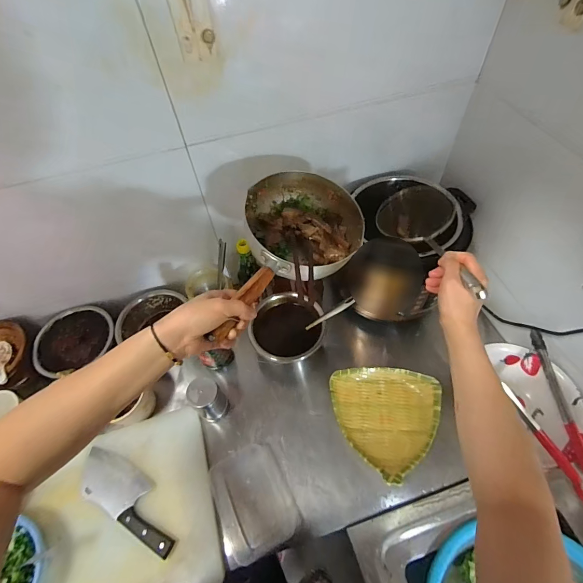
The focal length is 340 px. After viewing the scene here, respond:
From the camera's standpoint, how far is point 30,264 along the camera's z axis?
81.8 cm

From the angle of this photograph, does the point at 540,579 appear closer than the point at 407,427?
Yes

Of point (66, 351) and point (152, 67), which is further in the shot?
point (66, 351)

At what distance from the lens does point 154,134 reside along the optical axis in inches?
21.88

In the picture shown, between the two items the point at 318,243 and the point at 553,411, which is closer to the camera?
the point at 318,243

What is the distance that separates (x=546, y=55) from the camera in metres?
0.528

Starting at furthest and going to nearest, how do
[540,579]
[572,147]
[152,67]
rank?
1. [572,147]
2. [152,67]
3. [540,579]

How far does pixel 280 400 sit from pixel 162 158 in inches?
20.91

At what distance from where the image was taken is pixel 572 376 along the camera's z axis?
63.7 cm

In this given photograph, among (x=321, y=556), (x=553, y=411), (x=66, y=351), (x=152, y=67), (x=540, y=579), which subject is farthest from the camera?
(x=321, y=556)

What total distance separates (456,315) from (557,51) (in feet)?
1.458

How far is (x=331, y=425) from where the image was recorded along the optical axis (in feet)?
2.238

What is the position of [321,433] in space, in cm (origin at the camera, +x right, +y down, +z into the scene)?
(6.1, 28.5, 67.6)

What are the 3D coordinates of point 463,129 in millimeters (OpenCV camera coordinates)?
(373, -352, 734)

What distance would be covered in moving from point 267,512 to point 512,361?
1.864ft

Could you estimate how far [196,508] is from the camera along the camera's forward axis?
0.608 m

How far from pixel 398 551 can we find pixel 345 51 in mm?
836

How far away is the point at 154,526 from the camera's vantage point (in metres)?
0.585

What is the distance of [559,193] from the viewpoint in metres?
0.599

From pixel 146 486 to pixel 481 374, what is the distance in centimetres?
60.4

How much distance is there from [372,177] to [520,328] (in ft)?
1.515

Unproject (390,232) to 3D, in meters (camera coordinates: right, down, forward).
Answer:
(0.210, -0.125, 0.713)

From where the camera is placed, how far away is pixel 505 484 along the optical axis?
0.327 meters
